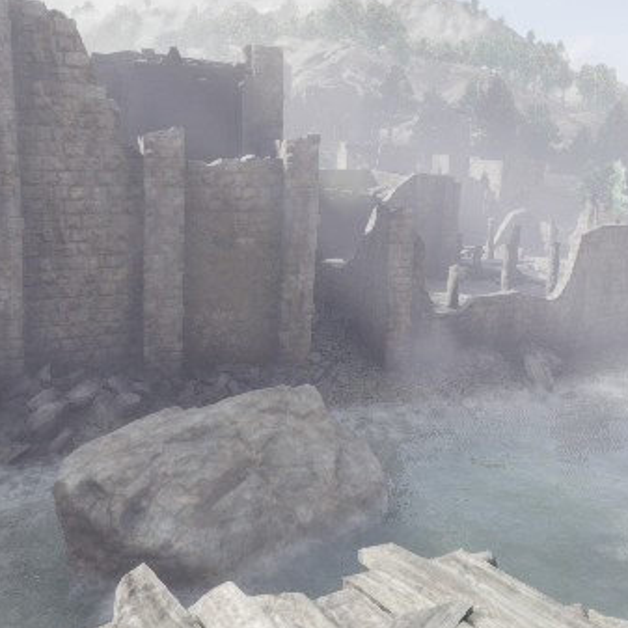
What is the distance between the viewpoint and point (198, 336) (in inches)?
916

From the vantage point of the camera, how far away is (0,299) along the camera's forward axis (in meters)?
20.4

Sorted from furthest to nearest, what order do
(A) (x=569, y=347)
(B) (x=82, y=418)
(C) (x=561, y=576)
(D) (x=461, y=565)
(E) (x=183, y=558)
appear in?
1. (A) (x=569, y=347)
2. (B) (x=82, y=418)
3. (C) (x=561, y=576)
4. (E) (x=183, y=558)
5. (D) (x=461, y=565)

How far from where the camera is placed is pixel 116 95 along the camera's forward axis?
94.4 ft

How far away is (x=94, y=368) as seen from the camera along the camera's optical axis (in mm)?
22354

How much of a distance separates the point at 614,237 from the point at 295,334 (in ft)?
63.0

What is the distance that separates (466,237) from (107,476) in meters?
54.6

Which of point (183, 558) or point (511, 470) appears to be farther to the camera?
point (511, 470)

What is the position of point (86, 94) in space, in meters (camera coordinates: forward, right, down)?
(19.96, -7.34, -7.31)

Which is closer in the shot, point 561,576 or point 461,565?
point 461,565

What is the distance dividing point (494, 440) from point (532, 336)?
9401 mm

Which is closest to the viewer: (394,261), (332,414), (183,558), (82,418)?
(183,558)

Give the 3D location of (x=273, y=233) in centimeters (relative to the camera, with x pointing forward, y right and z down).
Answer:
(2325, -147, -320)

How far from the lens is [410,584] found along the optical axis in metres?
6.49

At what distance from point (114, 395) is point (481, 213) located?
50.7 meters

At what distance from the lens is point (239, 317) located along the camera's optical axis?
23663 millimetres

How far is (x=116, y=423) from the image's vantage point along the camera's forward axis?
20381 millimetres

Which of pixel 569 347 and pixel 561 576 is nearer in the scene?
pixel 561 576

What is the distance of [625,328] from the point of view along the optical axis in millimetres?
33120

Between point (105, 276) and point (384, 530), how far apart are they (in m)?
12.6

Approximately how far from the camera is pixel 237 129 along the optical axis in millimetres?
29951

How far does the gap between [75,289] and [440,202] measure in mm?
23869

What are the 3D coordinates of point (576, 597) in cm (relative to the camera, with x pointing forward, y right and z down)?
(1471, 653, 690)
